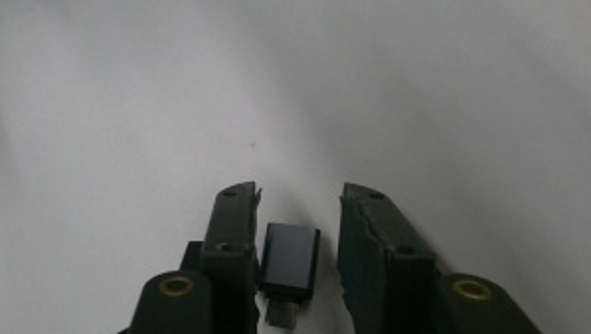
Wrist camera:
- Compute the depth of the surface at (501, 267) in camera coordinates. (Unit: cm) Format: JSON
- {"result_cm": 11.8}
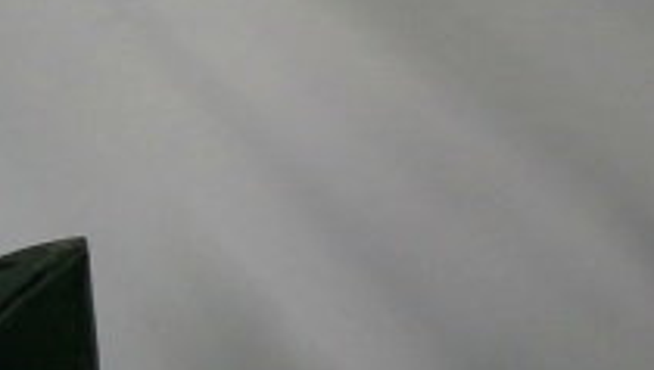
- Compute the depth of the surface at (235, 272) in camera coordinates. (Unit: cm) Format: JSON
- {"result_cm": 14.7}
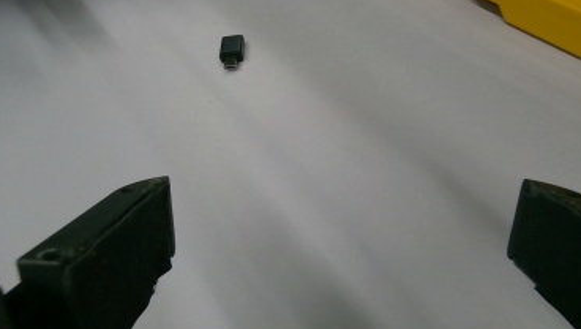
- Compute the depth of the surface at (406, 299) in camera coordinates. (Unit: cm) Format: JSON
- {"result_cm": 13.7}
